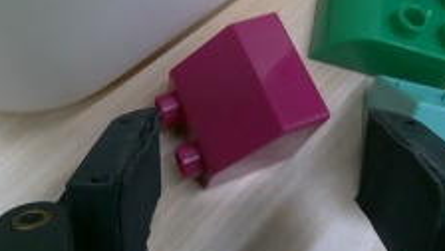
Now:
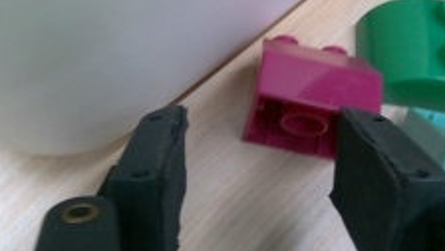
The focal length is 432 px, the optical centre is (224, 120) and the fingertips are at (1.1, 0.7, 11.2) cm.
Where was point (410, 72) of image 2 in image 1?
[362, 33]
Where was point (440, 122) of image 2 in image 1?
[406, 89]
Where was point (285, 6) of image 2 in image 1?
out of view
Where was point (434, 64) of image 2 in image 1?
[384, 28]
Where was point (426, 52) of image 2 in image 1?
[378, 16]
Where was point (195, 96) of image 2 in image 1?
[164, 63]
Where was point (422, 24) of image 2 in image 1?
out of view
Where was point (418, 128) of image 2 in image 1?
[386, 91]
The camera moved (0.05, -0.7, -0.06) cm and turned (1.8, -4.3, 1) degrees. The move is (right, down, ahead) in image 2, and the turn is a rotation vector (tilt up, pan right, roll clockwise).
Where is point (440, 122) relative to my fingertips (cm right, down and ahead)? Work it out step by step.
In image 1: (406, 89)
Lens distortion: small
Without the rotation = (406, 89) rotated by (-1.8, 4.3, -1) degrees = (445, 98)
Disparity in y = 98 − 122 = -24 px
Pixels from centre = 98 − 120 = -22 px
Depth = (focal length × move down − pixels from centre × move ahead) / disparity = (432 × (-0.7) − (-22) × (-0.06)) / (-24) = (-302.4 − 1.32) / (-24) = -303.72 / (-24) = 12.7 cm
Right of the camera = (x − centre x) × depth / focal length = (440 − 224) × 12.7 / 432 = 6.3 cm
Down from the camera = (y − centre y) × depth / focal length = (122 − 120) × 12.7 / 432 = 0.1 cm
From the fingertips = (right, down, depth) − fingertips = (6.3, 0.1, 12.7) − (1.1, 0.7, 11.2) = (5.2, -0.6, 1.5) cm
If I closed now, would that point be between the fingertips? no
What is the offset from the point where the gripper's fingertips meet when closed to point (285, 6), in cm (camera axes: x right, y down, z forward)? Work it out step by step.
In image 1: out of view, so can't triangulate
Estimated depth ≈ 13.9 cm
Right of the camera = (x − centre x) × depth / focal length = (285 − 224) × 13.9 / 432 = 2.0 cm
Down from the camera = (y − centre y) × depth / focal length = (6 − 120) × 13.9 / 432 = -3.7 cm
From the fingertips = (right, down, depth) − fingertips = (2.0, -3.7, 13.9) − (1.1, 0.7, 11.2) = (0.9, -4.4, 2.7) cm
If I closed now, would that point be between the fingertips? no
